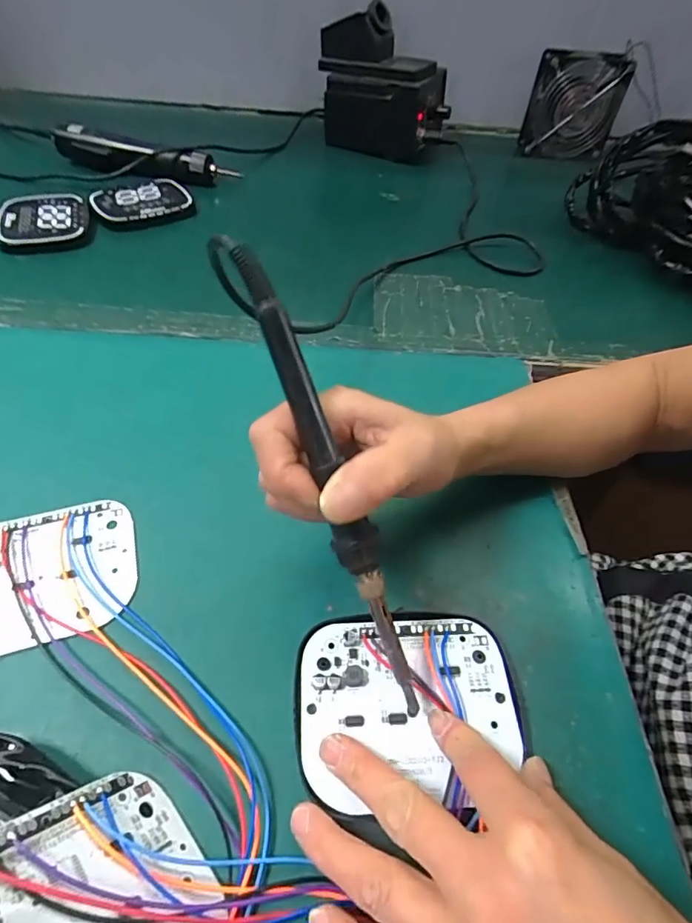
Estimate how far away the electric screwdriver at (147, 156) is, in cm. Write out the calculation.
Opposite edges: (52, 137), (241, 178)
Real size across the view: about 23.9 cm
Size in pixels = sqrt((241 - 52)^2 + (178 - 137)^2) = 193 px
Focal length: about 480 px
Distance from the camera = focal length * real size / size in pixels = 480 * 23.9 / 193 = 59.4 cm
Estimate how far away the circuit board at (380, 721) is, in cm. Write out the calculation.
Opposite edges: (296, 716), (521, 716)
Real size across the view: about 11.2 cm
Size in pixels = 521 - 296 = 225 px
Distance from the camera = focal length * real size / size in pixels = 480 * 11.2 / 225 = 23.9 cm
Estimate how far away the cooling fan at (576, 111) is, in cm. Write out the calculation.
Opposite edges: (592, 51), (560, 159)
Real size across the view: about 15.7 cm
Size in pixels = sqrt((592 - 560)^2 + (159 - 51)^2) = 113 px
Distance from the camera = focal length * real size / size in pixels = 480 * 15.7 / 113 = 66.7 cm
